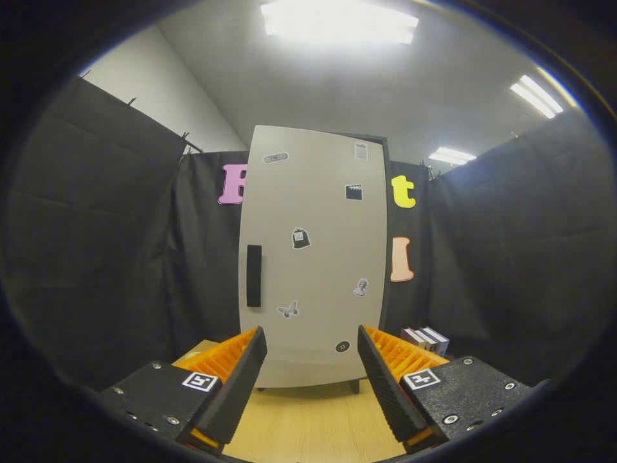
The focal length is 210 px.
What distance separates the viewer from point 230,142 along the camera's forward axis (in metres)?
2.299

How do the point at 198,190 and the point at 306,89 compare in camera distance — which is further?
the point at 306,89

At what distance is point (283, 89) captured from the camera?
162.3 centimetres

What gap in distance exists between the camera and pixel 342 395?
0.489 meters

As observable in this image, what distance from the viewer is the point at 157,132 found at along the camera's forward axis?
2.831 ft

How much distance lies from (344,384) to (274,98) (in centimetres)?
259.7

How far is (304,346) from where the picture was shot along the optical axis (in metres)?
0.374

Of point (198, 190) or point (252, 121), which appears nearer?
point (198, 190)

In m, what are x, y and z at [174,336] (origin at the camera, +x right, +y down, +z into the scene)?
(-0.718, 0.624, 0.810)

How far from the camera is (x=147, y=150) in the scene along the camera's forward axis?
0.813m

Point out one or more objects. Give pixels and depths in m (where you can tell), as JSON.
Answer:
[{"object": "cabinet", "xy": [313, 256], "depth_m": 0.400}, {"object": "dark vertical handle", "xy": [254, 274]}, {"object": "light wooden table", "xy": [310, 424]}]

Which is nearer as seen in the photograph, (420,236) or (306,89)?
(420,236)

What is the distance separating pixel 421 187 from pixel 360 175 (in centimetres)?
118.7

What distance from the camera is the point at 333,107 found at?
1.867 meters

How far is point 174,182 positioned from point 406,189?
5.081 feet

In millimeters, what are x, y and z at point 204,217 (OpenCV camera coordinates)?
(-590, -98, 1088)

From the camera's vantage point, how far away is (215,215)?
1113mm

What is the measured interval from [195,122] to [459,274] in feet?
7.920
